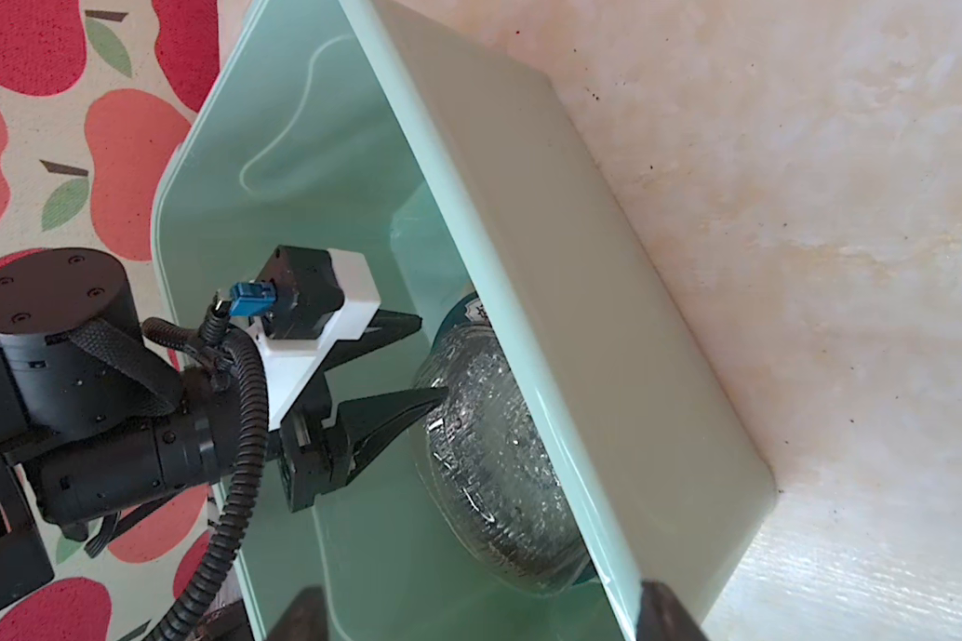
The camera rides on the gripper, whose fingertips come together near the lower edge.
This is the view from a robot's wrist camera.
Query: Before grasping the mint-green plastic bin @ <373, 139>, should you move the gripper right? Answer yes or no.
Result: no
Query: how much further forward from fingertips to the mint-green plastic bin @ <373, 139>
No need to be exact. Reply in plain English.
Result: Something like 356 millimetres.
